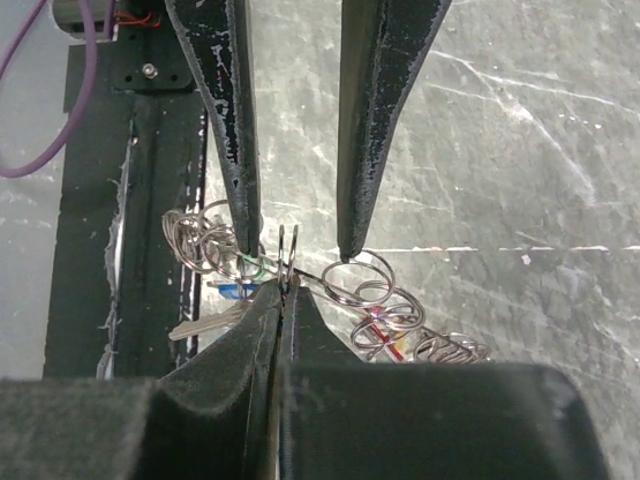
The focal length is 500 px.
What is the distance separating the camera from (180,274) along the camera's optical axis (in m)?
0.40

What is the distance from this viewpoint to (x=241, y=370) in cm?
8.2

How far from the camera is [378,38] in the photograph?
10.1 cm

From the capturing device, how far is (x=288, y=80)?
1.407ft

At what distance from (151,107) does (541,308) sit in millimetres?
357

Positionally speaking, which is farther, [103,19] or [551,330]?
[103,19]

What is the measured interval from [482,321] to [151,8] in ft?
1.24

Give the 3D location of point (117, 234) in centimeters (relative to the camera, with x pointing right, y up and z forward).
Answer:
(-16.5, 0.4, 40.2)

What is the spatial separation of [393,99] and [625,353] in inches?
14.08

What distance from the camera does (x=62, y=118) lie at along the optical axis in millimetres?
425

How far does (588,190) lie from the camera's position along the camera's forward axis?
0.40 meters

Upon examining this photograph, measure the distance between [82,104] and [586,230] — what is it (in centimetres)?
40.2

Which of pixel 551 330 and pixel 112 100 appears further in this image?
pixel 112 100

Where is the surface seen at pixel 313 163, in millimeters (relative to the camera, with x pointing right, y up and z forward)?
(-6, 63, 413)

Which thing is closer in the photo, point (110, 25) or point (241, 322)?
point (241, 322)

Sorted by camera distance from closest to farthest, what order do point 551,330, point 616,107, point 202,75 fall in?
point 202,75 < point 551,330 < point 616,107

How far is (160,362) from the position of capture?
38.3 cm

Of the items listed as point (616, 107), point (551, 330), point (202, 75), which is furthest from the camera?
point (616, 107)

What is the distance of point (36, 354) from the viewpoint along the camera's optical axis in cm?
38.6

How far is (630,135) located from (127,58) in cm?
42.6

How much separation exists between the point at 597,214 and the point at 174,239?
1.101 ft

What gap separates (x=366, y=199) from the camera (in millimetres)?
124

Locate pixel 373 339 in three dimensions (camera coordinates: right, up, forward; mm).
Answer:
(40, -76, 383)
